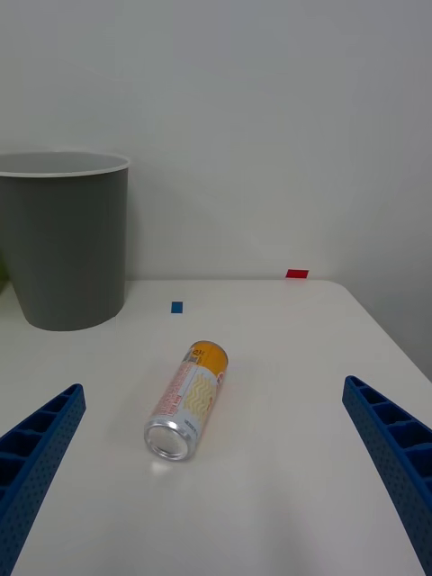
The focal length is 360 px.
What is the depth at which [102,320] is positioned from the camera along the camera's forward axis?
1.783 ft

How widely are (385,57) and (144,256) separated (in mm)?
511

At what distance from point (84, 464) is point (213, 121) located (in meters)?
0.512

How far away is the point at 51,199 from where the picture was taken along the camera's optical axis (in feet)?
1.348

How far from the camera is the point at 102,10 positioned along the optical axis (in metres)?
0.484

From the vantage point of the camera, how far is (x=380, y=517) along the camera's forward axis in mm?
305

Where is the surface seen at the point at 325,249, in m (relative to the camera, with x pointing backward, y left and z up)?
(-0.697, -0.223, 0.081)

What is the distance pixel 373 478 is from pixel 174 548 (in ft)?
0.644

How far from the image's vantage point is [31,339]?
19.66 inches

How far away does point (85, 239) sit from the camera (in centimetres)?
46.0

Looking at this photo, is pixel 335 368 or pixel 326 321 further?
pixel 326 321

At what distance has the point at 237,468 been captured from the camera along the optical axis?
34.0cm

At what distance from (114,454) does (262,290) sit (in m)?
0.412

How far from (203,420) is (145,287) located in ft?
1.149

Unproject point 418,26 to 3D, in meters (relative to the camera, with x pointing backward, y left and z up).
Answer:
(-0.520, -0.306, 0.392)

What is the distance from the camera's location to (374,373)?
1.566ft

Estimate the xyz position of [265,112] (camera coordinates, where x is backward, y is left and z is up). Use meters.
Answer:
(-0.566, -0.086, 0.288)

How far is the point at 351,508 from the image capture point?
31.1 cm

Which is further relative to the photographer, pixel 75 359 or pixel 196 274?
pixel 196 274

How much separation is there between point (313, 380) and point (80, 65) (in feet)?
1.824

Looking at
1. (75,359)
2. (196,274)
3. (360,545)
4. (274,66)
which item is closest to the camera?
(360,545)

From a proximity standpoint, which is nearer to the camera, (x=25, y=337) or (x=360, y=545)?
(x=360, y=545)

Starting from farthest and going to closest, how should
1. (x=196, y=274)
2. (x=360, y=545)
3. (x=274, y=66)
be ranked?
(x=196, y=274), (x=274, y=66), (x=360, y=545)
